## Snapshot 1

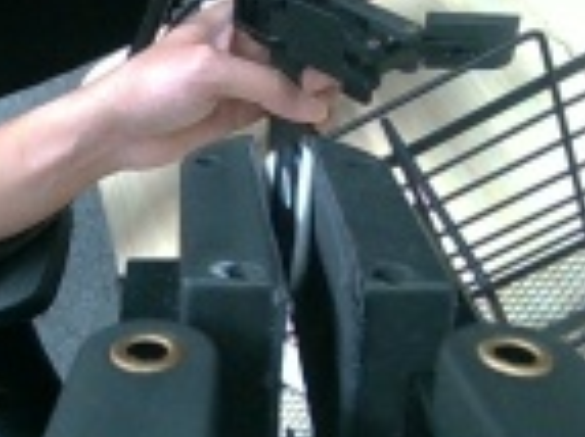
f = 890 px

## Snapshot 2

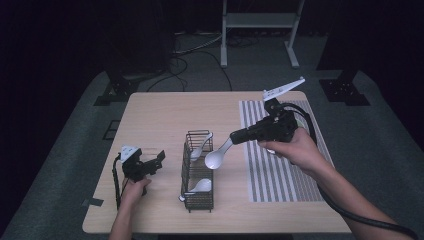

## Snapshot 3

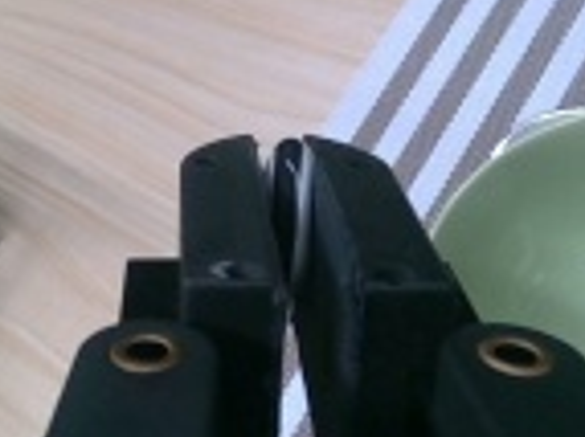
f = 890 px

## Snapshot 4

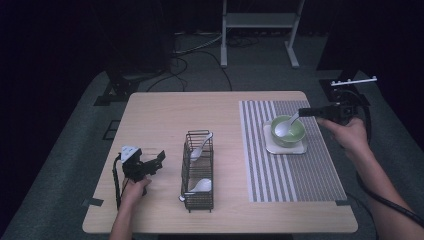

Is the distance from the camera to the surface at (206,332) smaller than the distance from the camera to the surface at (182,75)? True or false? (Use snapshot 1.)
true

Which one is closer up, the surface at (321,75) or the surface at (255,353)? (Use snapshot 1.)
The surface at (255,353) is nearer the lens.

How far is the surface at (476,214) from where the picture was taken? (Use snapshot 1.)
I'd say 15.9 inches.

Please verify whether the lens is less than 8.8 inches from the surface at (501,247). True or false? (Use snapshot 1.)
false

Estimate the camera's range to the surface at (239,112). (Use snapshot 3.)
The depth is 15.8 inches.

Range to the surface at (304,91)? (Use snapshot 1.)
Roughly 17.0 inches.

